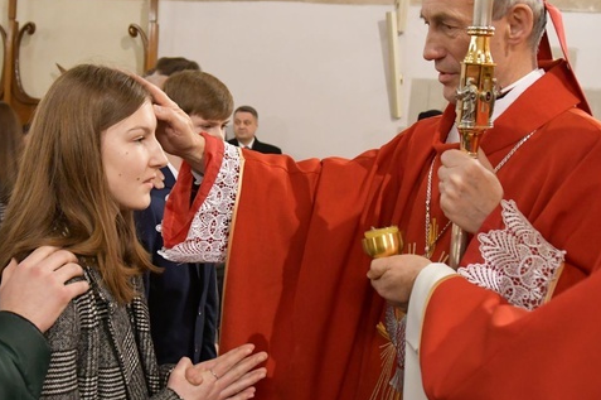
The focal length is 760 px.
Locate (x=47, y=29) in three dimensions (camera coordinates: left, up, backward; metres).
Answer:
(2.39, 1.61, -7.06)

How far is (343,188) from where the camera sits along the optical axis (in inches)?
85.1

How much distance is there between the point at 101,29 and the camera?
6998 millimetres

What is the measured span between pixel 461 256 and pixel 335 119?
506 cm

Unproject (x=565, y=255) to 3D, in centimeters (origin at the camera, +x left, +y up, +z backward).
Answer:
(-54, -11, -160)

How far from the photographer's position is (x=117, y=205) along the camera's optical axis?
179 centimetres

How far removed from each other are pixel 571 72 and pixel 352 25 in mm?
4929

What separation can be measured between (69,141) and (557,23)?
1.23 metres

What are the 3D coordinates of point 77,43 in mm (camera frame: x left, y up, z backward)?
(2094, 1469, -7049)

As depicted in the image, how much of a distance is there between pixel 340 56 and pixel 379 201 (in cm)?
475

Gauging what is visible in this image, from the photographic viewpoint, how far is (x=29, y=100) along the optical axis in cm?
694

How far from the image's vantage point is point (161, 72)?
4.41 m

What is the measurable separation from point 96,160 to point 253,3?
538 centimetres

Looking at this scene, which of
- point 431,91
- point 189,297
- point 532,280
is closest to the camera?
point 532,280

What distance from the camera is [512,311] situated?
1316 millimetres

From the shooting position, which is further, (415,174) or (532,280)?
(415,174)

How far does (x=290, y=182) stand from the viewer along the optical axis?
2.18m

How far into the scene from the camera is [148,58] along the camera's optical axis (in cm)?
676

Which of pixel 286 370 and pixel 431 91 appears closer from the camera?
pixel 286 370

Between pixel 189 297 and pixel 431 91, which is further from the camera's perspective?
pixel 431 91

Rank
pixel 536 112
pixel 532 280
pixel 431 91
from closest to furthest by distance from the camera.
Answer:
pixel 532 280 < pixel 536 112 < pixel 431 91

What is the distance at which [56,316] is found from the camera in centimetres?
134

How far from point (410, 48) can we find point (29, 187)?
535 cm
